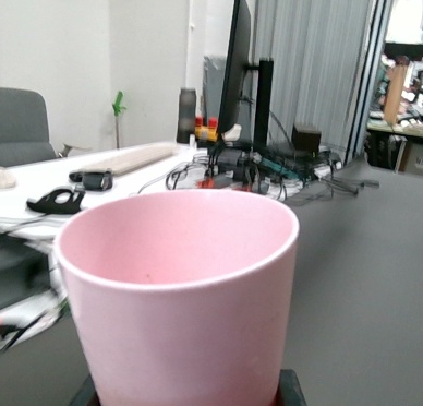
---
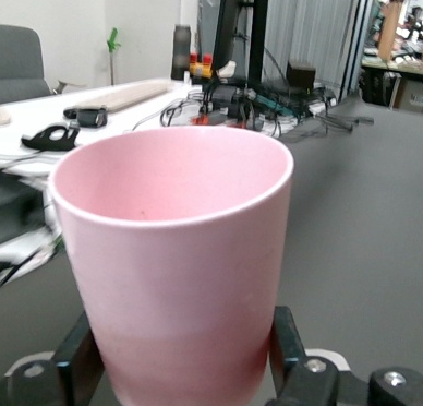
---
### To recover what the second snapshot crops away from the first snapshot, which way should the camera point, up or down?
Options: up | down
up

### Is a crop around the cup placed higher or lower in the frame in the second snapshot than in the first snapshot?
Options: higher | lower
higher

